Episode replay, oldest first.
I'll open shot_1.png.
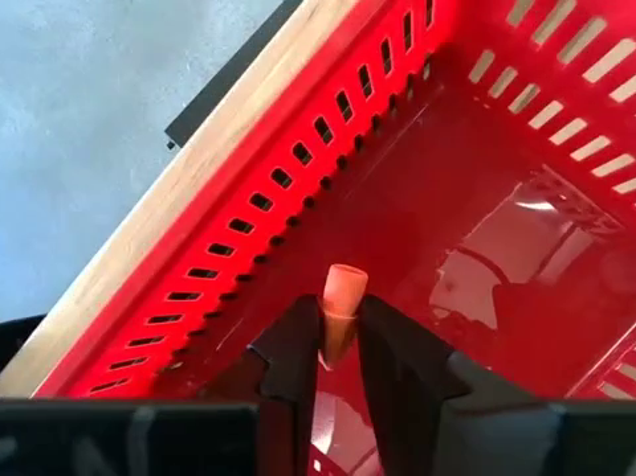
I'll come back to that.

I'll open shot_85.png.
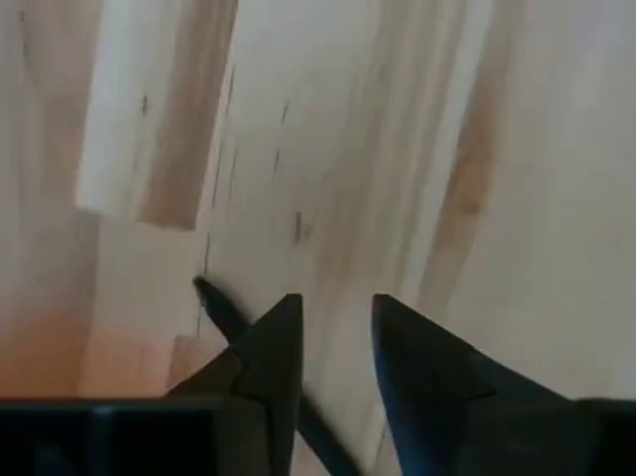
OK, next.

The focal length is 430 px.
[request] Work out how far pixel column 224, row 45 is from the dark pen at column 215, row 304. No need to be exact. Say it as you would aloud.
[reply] four inches
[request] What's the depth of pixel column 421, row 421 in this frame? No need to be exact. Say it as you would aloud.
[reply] three inches
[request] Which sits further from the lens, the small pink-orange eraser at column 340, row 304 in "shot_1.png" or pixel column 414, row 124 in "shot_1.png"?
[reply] pixel column 414, row 124 in "shot_1.png"
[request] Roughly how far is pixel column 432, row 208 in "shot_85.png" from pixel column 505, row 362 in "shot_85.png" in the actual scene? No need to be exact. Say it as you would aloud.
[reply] three inches
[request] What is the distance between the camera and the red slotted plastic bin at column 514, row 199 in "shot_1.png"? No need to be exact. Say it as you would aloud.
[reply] five inches
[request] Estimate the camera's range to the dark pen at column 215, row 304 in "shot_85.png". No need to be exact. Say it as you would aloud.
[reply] seven inches
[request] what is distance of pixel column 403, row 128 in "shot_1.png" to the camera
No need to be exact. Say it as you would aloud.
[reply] five inches
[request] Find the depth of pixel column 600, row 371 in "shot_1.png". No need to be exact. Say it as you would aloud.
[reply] five inches
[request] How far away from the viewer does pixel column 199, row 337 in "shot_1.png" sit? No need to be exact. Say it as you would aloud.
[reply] five inches
